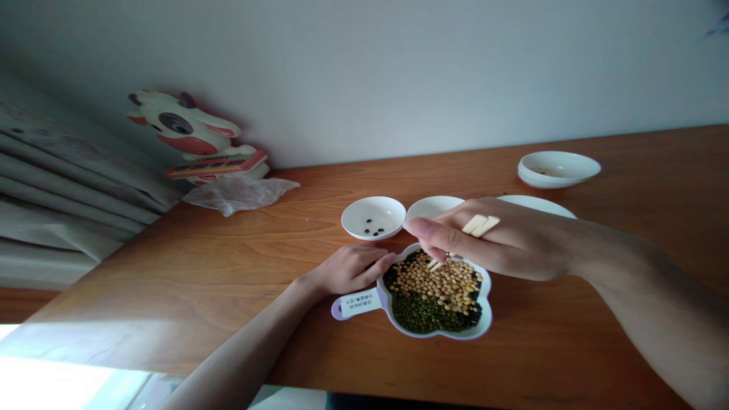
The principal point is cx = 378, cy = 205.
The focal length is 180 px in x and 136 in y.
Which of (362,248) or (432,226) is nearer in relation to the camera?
(432,226)

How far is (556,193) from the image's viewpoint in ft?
1.182

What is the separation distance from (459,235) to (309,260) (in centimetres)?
29.7

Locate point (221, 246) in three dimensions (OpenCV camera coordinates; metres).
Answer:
(-0.344, 0.118, 0.387)

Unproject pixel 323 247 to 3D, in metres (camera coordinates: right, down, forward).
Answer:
(-0.105, 0.108, 0.342)

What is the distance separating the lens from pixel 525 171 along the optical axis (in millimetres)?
356

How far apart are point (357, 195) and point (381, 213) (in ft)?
0.516

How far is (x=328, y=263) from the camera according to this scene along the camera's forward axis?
0.868 ft

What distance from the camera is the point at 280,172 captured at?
58.1cm

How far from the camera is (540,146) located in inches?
20.90

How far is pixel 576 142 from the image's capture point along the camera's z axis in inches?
20.70

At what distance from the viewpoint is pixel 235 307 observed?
28.1 centimetres

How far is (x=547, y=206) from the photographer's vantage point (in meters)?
0.264

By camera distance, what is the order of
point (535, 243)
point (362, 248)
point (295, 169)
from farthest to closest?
1. point (295, 169)
2. point (362, 248)
3. point (535, 243)

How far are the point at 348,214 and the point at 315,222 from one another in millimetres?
120

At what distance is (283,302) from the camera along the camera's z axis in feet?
0.748

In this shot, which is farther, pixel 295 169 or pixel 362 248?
pixel 295 169

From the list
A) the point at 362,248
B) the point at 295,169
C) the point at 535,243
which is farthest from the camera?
the point at 295,169

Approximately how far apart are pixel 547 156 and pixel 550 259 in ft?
1.312

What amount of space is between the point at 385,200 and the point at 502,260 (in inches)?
8.96

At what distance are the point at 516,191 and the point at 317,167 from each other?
22.32 inches

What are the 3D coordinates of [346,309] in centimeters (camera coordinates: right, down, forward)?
(-4.0, 17.2, 22.0)
